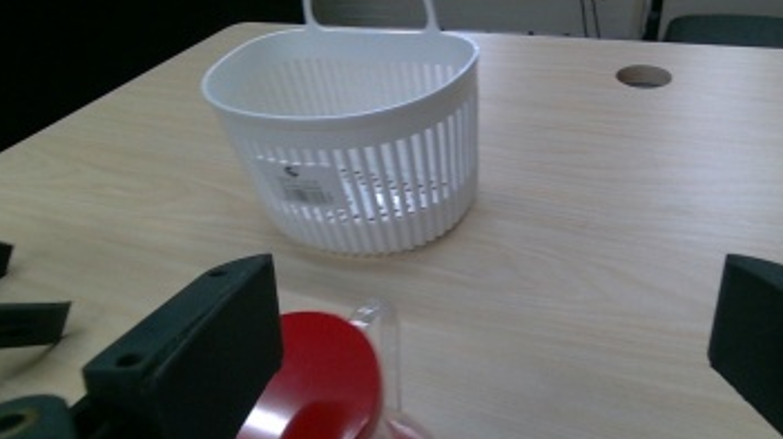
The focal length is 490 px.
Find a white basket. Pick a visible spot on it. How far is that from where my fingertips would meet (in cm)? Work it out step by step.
Where the fingertips would meet: at (490, 270), depth ~ 11.2 cm
White basket: at (308, 90), depth ~ 34.6 cm
Forward = object depth - fingertip depth = 34.6 - 11.2 = 23.4 cm
Right of the fingertips ~ -11.1 cm
Down from the fingertips ~ -11.5 cm
Straight-line distance = sqrt(forward**2 + right**2 + down**2) = sqrt(23.4**2 + (-11.1)**2 + (-11.5)**2) = 28.3 cm
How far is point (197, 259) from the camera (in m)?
0.32
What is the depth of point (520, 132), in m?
0.40
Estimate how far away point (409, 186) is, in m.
0.27
